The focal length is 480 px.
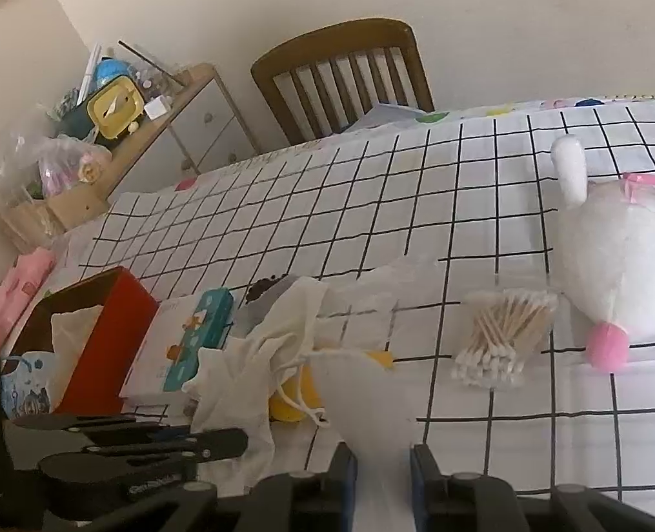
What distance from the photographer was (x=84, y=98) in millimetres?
1107

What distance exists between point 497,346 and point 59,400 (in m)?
0.36

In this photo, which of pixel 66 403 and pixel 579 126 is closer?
pixel 66 403

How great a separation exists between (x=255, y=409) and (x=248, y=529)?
0.815ft

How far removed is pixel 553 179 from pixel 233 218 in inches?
14.17

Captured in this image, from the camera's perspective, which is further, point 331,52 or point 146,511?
point 331,52

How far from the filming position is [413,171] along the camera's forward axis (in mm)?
487

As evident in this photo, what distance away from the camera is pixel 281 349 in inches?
12.71

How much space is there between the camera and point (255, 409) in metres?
0.31

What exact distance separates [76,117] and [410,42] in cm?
78.7

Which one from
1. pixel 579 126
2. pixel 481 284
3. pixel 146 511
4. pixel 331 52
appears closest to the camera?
pixel 146 511

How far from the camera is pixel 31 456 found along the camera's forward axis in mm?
193

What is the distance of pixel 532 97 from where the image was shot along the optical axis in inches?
44.89

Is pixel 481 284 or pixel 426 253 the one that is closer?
pixel 481 284

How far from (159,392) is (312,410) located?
145 mm

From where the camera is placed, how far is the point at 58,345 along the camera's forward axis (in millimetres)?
413

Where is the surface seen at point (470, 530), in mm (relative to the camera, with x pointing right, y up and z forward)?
(28, -52, 82)

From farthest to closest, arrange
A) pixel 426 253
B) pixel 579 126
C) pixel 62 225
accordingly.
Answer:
pixel 62 225 > pixel 579 126 > pixel 426 253

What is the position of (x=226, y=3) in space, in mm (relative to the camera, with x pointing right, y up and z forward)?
(-280, 703, 1123)

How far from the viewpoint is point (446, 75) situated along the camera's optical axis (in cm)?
116.2

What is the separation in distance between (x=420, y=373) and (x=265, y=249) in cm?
24.3

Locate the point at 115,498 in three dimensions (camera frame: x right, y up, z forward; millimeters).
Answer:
(-101, -101, 187)

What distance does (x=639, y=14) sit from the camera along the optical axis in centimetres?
89.1
